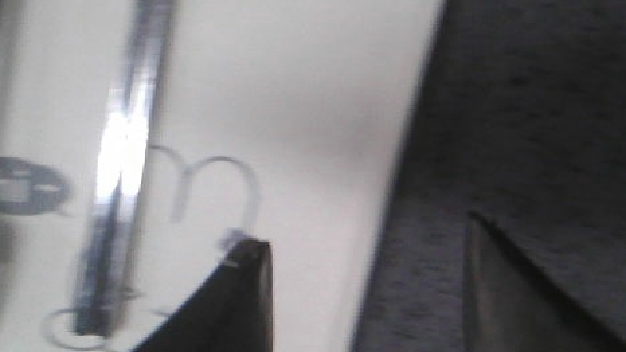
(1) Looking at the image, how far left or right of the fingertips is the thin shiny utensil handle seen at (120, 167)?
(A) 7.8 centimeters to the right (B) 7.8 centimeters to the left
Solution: (B)
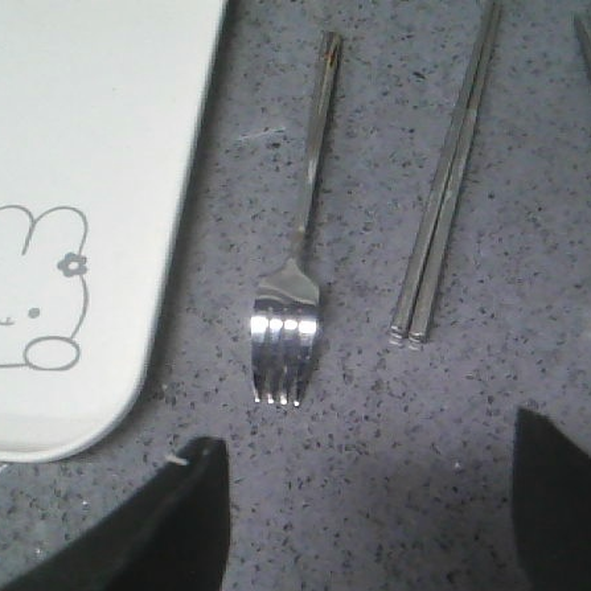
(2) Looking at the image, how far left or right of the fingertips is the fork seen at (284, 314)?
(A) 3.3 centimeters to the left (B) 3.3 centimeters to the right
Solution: (A)
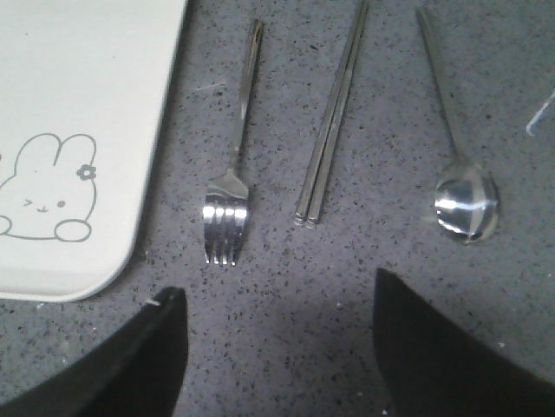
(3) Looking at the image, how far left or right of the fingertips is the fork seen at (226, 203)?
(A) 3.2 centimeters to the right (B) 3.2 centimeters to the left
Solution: (B)
